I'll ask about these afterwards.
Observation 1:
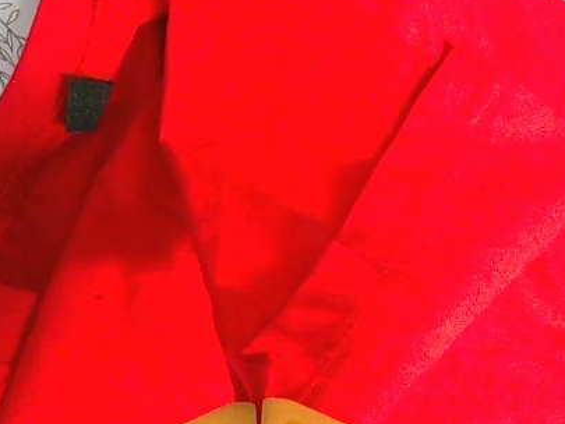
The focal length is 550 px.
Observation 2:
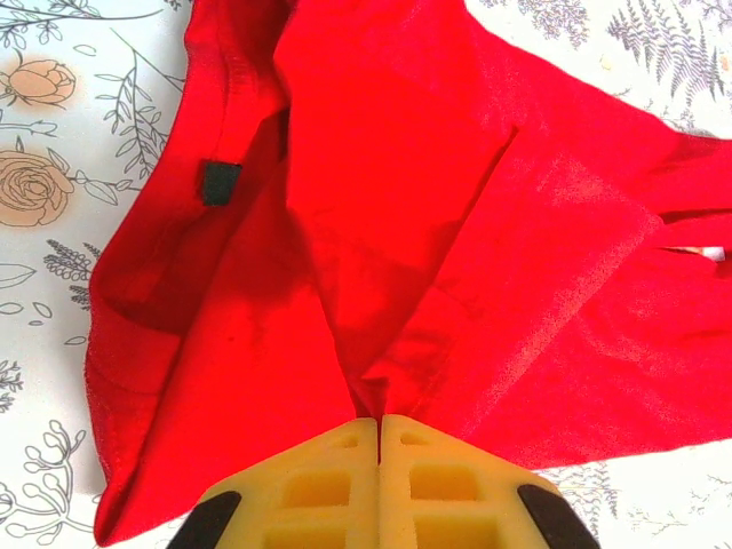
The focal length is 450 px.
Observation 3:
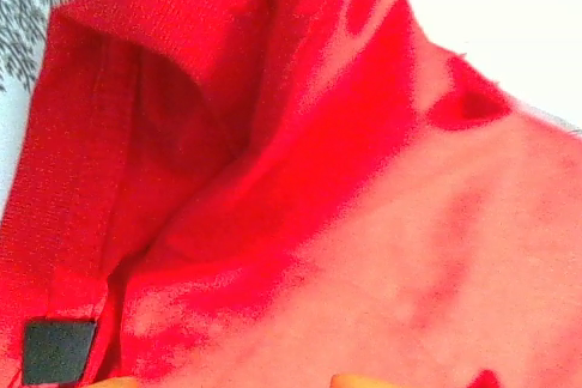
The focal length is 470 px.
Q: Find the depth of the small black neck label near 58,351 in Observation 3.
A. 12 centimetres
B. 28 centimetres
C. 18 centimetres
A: A
